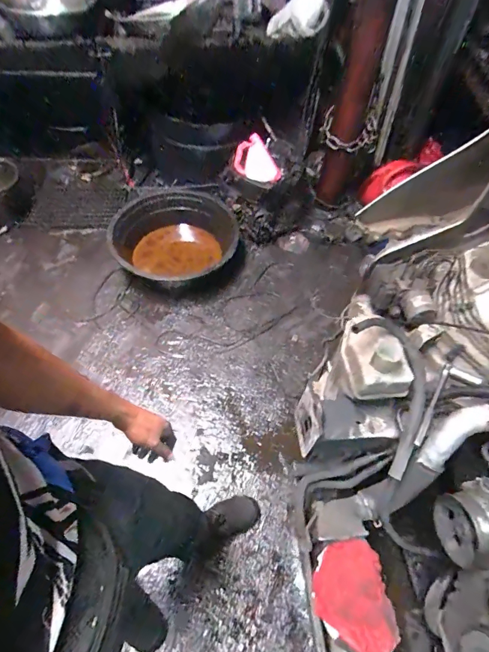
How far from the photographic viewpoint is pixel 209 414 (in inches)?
58.12

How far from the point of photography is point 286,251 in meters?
1.89

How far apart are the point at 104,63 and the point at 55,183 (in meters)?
0.64

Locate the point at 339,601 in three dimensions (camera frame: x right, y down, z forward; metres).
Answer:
(0.184, 0.533, 0.742)

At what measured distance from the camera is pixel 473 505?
71.5cm

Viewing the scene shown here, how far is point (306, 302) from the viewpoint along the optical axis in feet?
5.92

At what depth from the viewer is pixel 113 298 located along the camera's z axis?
174.4 cm

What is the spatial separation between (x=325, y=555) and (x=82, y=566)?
574 mm

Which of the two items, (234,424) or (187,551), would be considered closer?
(187,551)

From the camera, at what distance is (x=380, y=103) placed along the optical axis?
1368 millimetres

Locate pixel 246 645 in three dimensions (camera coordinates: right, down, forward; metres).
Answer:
(0.004, 0.937, 1.126)

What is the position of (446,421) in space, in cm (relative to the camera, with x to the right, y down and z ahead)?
(43.7, 20.7, 83.0)

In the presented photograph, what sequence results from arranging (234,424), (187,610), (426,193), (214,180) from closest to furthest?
(426,193), (187,610), (234,424), (214,180)

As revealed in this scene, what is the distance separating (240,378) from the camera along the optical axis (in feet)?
5.12

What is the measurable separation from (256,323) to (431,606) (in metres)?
1.14

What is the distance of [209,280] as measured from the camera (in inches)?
72.68

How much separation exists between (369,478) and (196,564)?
0.69 metres

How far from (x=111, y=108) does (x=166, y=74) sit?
34.6 cm

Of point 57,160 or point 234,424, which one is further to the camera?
point 57,160

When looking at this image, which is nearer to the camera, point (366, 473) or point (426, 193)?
point (366, 473)

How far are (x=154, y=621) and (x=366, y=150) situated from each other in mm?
1784

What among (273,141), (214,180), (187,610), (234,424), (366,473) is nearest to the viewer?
(366,473)

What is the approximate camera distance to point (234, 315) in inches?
68.32
